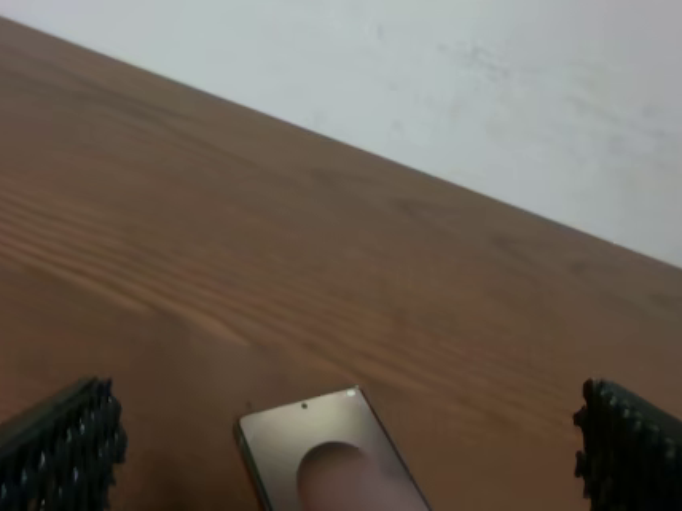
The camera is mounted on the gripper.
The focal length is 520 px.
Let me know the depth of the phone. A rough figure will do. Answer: 0.26 metres.
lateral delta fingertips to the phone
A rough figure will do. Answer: 0.02 metres to the left.
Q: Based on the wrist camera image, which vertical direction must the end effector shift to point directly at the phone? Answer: Down.
